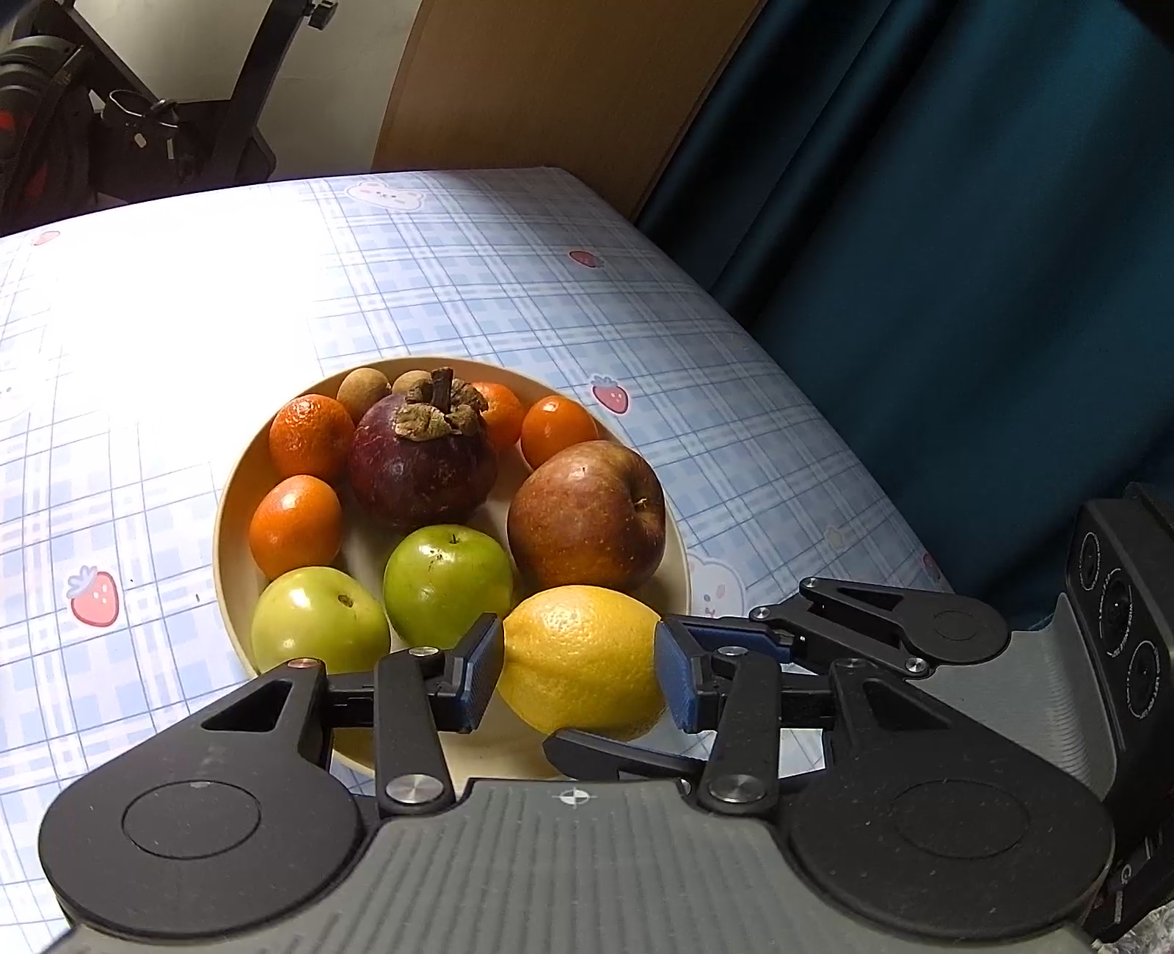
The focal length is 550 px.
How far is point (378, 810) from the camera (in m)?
0.057
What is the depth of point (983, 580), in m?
0.400
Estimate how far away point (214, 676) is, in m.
0.143
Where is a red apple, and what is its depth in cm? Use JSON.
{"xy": [587, 514], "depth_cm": 19.0}
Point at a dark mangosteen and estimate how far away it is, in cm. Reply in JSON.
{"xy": [422, 456], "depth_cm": 18.1}
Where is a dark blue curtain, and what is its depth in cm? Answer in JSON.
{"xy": [954, 257], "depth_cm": 35.3}
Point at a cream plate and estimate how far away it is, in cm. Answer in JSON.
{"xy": [227, 505], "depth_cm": 16.3}
